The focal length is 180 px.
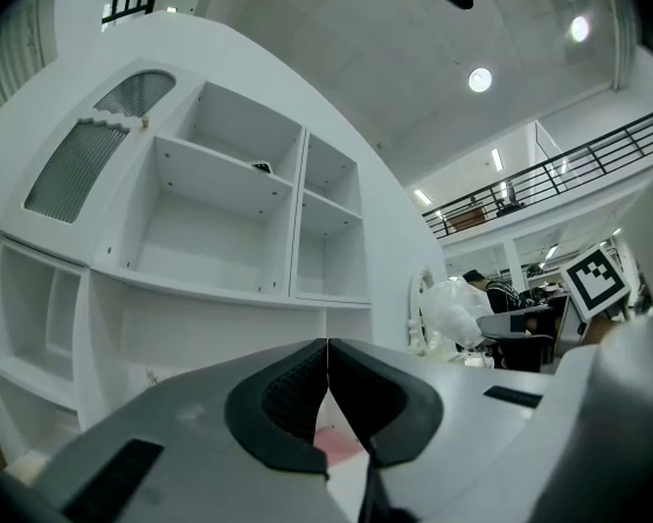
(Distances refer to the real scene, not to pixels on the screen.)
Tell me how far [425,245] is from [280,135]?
1.661 m

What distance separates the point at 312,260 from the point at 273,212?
0.861ft

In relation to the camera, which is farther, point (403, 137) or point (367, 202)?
point (403, 137)

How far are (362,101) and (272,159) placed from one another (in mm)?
4114

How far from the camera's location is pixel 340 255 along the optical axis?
0.686 m

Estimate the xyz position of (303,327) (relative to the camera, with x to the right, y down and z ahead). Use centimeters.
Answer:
(-8.6, 24.5, 63.8)

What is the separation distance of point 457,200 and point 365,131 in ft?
9.552

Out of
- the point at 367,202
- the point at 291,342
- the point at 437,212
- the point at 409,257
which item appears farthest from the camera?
the point at 437,212

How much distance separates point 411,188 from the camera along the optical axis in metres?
4.969

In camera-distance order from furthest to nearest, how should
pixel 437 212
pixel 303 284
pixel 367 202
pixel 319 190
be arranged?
pixel 437 212
pixel 367 202
pixel 319 190
pixel 303 284

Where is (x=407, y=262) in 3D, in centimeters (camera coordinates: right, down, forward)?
(61.3, 1.2, 128.3)

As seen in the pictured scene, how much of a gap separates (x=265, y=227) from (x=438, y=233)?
466.4 cm

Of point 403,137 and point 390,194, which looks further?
point 403,137

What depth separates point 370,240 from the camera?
1.035 metres

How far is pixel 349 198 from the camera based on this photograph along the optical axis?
708mm

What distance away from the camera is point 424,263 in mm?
1533

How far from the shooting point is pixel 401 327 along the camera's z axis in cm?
103.2

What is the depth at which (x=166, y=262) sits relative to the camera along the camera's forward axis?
1.312 ft

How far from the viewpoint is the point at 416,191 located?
5026mm

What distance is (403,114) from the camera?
3.266 m

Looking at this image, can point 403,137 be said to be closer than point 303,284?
No

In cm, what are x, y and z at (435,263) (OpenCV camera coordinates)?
(117.3, 3.3, 174.8)

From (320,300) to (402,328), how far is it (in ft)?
2.754
